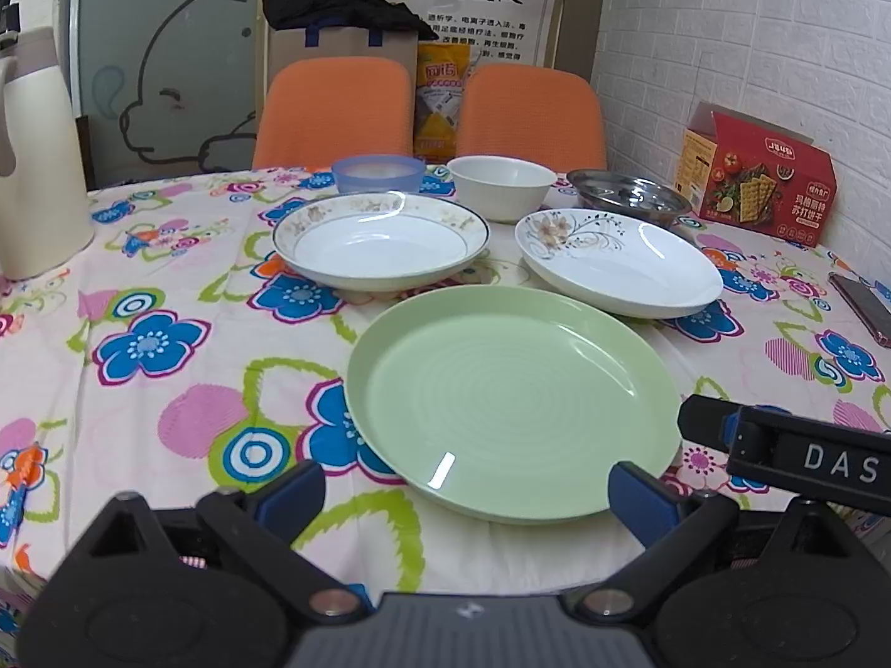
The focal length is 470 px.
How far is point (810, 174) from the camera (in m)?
0.514
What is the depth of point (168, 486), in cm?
17.9
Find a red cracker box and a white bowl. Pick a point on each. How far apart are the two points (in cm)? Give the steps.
Red cracker box: pixel (750, 174), depth: about 53.0 cm
White bowl: pixel (499, 188), depth: about 42.0 cm
Difference in the image plane: about 36.7 cm
Depth difference = 53.0 - 42.0 = 11.0 cm
Distance = sqrt(difference in the image plane^2 + depth difference^2) = sqrt(36.7^2 + 11.0^2) = 38.3 cm
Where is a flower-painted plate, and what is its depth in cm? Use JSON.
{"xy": [621, 264], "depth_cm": 41.1}
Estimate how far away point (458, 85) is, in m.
1.248
